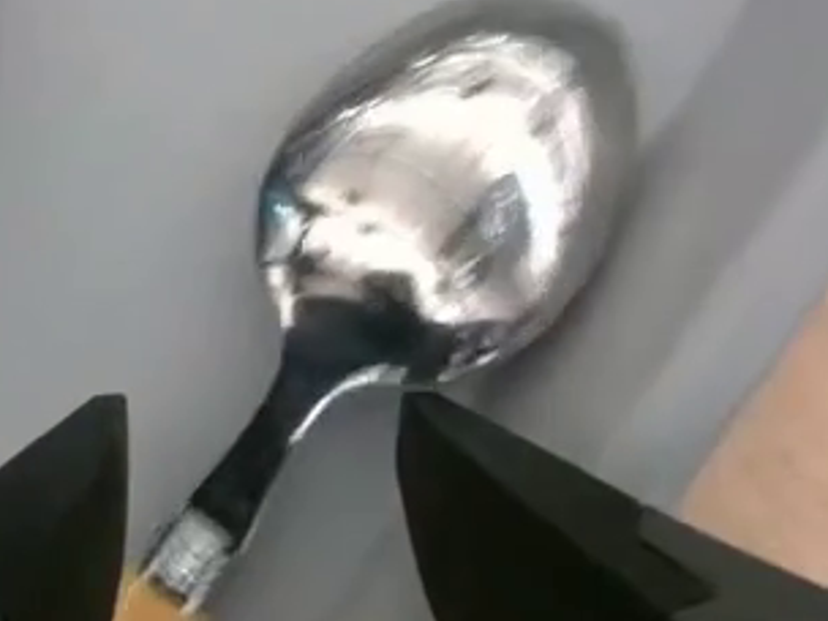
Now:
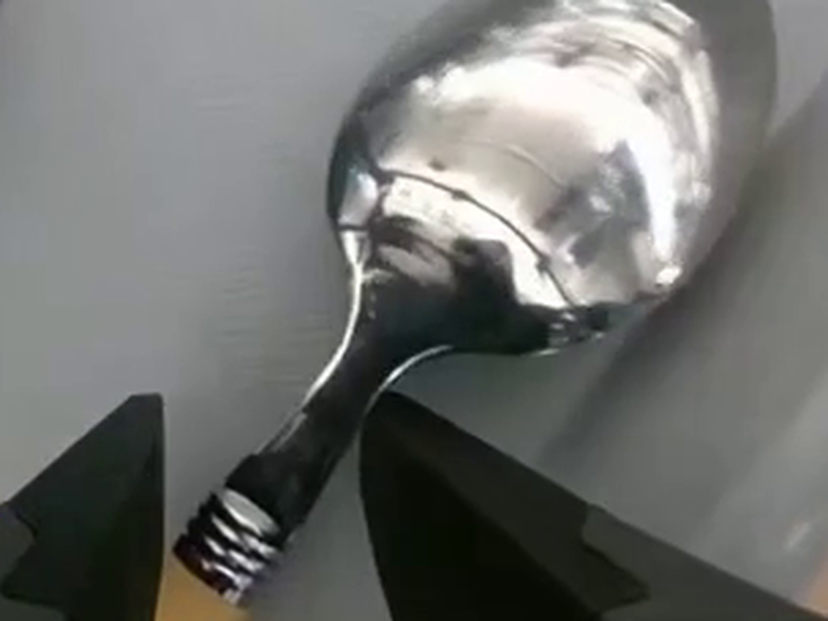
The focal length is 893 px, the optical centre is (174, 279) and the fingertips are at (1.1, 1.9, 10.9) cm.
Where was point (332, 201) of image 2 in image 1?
[259, 238]
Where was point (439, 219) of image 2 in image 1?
[352, 251]
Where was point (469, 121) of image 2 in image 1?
[380, 156]
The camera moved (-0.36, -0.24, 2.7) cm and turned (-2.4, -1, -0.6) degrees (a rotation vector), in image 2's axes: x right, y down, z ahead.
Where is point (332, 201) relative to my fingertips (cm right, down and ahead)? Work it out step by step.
Match in image 1: (259, 238)
Lens distortion: small
Without the rotation = (259, 238) rotated by (2.4, 1, 0.6) degrees = (276, 201)
Parallax in x = 276 - 332 = -56 px
Pixels from centre = 276 - 174 = 102 px
Depth = (focal length · move right - pixels from centre · move ahead) / parallax = (893 · (-0.36) - 102 · 2.7) / (-56) = (-321.48 - 275.4) / (-56) = -596.88 / (-56) = 10.7 cm
Right of the camera = (x - centre x) · depth / focal length = (332 - 174) · 10.7 / 893 = 1.9 cm
Down from the camera = (y - centre y) · depth / focal length = (201 - 279) · 10.7 / 893 = -0.9 cm
Offset = (right, down, depth) - fingertips = (1.9, -0.9, 10.7) - (1.1, 1.9, 10.9) = (0.8, -2.8, -0.2) cm
Between the fingers? no
